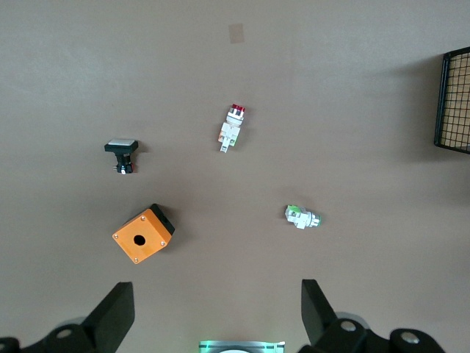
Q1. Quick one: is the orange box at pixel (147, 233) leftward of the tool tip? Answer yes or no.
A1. yes

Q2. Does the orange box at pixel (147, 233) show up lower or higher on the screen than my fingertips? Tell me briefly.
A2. In the image, the orange box at pixel (147, 233) appears higher than the fingertips.

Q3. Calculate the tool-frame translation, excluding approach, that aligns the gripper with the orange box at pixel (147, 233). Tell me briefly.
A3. Shift 15 centimeters left and 7 centimeters down.

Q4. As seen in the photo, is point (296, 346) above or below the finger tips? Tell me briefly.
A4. Point (296, 346) appears below the finger tips in the photo.

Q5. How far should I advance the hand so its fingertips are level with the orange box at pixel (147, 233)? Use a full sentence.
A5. Depth-wise, along the approach, the orange box at pixel (147, 233) lies in front of the fingers by 34 centimeters.

